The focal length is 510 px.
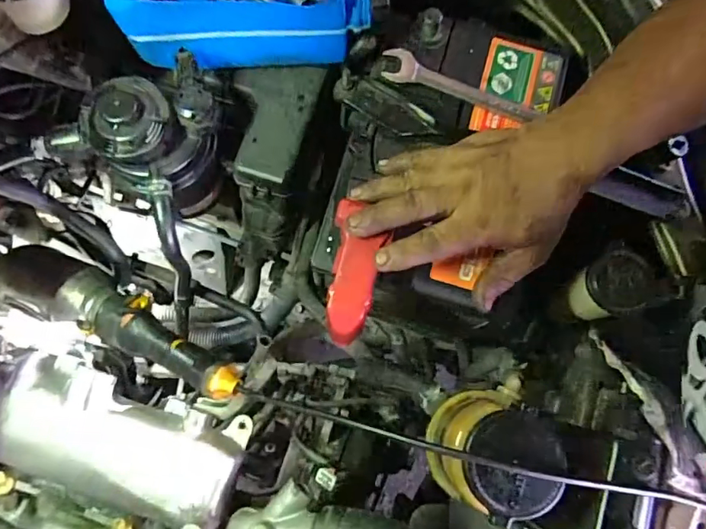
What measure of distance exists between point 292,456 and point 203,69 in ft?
1.361

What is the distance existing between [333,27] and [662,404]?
371mm

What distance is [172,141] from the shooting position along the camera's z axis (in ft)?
1.342

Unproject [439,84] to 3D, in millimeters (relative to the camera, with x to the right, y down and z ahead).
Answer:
(74, -155, 436)

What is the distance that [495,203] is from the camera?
354mm

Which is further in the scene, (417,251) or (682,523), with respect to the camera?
(682,523)

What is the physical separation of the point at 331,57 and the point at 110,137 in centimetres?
18.9

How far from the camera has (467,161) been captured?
1.216 feet

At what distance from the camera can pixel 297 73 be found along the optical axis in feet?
1.484

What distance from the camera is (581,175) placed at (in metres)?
0.357

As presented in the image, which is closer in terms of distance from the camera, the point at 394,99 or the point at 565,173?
the point at 565,173

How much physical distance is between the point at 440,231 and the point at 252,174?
0.180 meters

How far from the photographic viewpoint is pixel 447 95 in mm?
435

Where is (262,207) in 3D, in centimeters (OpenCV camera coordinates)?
(-8.6, -5.4, 48.2)

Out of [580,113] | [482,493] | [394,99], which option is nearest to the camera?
[482,493]

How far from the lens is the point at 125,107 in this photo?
1.251 feet

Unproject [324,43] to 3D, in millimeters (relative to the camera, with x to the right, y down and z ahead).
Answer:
(-23, -181, 415)

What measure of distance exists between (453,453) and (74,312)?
1.217ft

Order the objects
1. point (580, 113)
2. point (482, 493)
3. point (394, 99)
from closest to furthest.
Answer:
1. point (482, 493)
2. point (580, 113)
3. point (394, 99)

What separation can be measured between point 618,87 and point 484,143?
3.83 inches

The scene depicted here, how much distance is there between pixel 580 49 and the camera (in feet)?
1.617

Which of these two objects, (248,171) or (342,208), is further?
(248,171)

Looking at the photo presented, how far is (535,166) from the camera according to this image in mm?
356
